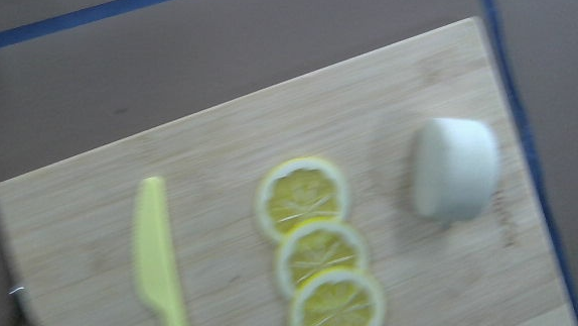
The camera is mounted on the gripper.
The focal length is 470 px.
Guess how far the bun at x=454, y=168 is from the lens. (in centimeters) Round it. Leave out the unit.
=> 27
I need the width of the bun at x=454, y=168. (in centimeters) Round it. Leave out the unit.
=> 5
